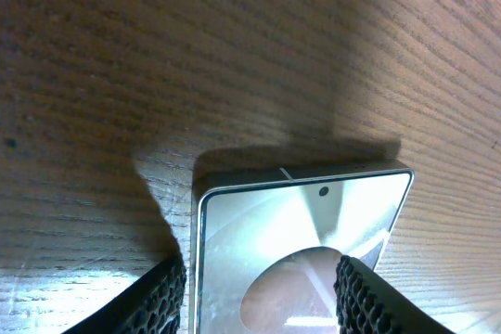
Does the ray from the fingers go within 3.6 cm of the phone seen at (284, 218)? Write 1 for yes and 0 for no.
1

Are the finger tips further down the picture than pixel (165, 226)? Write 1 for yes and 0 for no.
1

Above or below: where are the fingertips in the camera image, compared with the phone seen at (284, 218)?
below

